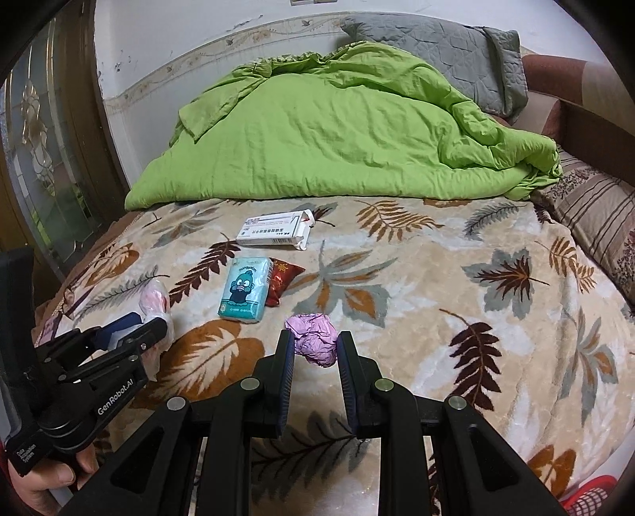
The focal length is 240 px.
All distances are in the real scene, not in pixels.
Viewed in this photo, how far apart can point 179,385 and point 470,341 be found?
0.984 feet

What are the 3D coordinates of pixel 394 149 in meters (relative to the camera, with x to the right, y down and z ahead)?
(0.194, -0.298, 0.508)

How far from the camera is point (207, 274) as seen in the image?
1.136ft

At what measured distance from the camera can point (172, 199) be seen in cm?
57.5

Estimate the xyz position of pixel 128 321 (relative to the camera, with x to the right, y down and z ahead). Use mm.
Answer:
(-169, 44, 173)

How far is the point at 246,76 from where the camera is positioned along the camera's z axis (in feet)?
1.755

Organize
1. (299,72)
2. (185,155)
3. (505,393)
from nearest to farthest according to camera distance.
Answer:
(505,393), (185,155), (299,72)

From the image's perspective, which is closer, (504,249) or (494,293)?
(494,293)

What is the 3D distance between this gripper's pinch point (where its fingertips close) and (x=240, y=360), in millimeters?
131

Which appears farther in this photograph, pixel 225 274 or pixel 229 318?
pixel 225 274

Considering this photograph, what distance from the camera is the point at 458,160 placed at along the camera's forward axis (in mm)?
470

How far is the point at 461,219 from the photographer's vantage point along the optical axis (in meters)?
0.390

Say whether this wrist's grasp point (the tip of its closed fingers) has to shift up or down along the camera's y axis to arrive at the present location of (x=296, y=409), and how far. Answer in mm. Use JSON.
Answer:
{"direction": "down", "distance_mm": 76}

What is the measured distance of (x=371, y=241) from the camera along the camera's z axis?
360 mm

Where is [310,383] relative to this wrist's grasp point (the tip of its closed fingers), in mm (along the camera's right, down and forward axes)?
(-4, 60, 71)

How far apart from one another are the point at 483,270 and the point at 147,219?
77.5cm

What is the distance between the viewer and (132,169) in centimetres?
90.5

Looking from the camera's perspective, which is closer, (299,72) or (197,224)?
(197,224)

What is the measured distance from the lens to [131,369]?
0.105m

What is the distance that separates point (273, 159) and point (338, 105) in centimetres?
23.9

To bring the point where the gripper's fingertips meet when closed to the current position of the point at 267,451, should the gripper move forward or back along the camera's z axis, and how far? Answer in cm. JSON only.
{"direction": "forward", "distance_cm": 2.4}

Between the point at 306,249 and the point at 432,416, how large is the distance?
12.40 inches

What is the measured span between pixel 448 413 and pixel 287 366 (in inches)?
2.46

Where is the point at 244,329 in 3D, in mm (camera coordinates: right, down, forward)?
(-77, 62, 259)

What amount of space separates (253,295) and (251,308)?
14 millimetres

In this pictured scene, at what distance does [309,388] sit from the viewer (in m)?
0.195

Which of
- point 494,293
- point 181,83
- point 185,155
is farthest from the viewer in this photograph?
point 181,83
